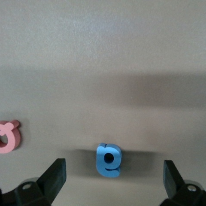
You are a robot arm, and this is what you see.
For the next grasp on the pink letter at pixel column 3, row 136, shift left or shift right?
left
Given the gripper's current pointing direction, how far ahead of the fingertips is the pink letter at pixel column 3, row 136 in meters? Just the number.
0.007
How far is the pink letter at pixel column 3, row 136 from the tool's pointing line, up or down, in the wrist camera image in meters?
0.029 up
